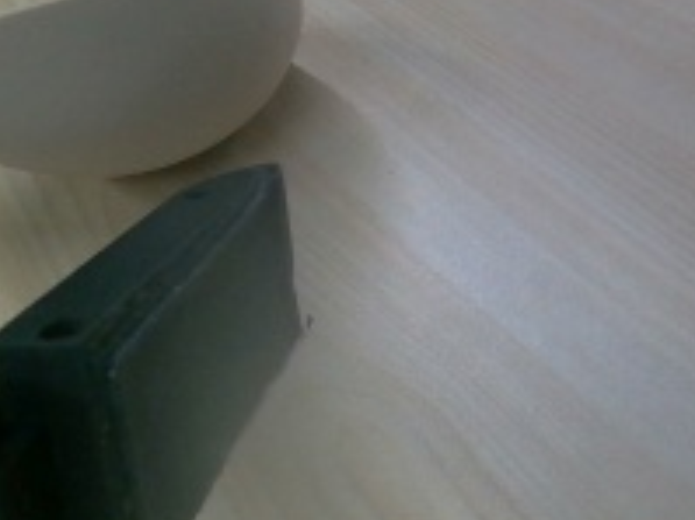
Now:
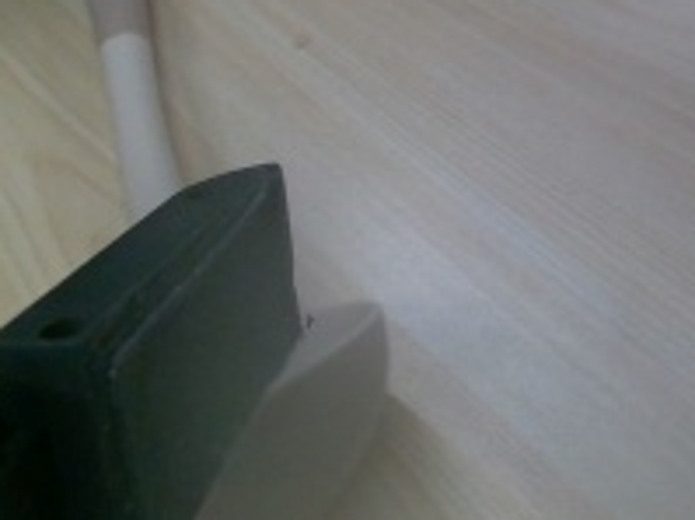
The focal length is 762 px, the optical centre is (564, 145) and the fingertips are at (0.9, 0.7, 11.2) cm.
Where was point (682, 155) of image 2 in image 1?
out of view
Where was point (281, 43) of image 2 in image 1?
out of view
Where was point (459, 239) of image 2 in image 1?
[500, 178]
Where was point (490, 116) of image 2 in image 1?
[532, 51]
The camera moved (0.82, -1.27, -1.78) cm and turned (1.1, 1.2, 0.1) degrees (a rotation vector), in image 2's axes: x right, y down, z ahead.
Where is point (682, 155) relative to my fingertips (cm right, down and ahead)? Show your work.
In image 1: out of view, so can't triangulate
Depth by eye ≈ 20.1 cm
Right of the camera = (x - centre x) × depth / focal length = (682 - 564) × 20.1 / 762 = 3.1 cm
Down from the camera = (y - centre y) × depth / focal length = (155 - 145) × 20.1 / 762 = 0.3 cm
Offset = (right, down, depth) - fingertips = (3.1, 0.3, 20.1) - (0.9, 0.7, 11.2) = (2.2, -0.4, 8.9) cm
Between the fingers? no
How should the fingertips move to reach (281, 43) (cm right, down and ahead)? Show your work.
In image 1: out of view, so can't triangulate
Depth by eye ≈ 24.2 cm
Right of the camera = (x - centre x) × depth / focal length = (281 - 564) × 24.2 / 762 = -9.0 cm
Down from the camera = (y - centre y) × depth / focal length = (43 - 145) × 24.2 / 762 = -3.2 cm
Offset = (right, down, depth) - fingertips = (-9.0, -3.2, 24.2) - (0.9, 0.7, 11.2) = (-9.9, -3.9, 13.0) cm
Between the fingers? no
